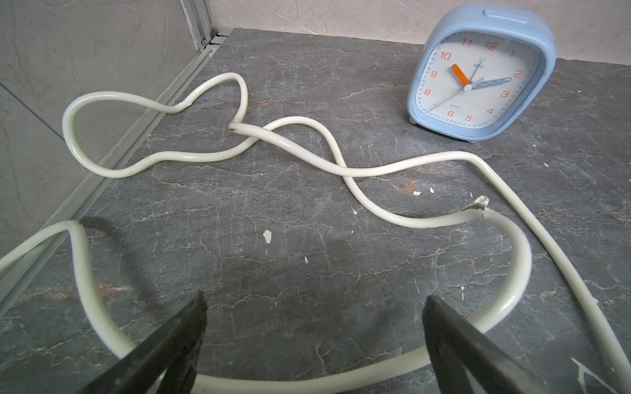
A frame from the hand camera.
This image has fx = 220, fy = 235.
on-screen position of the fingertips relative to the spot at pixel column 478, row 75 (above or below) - below
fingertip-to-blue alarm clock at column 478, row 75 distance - 8.6 in
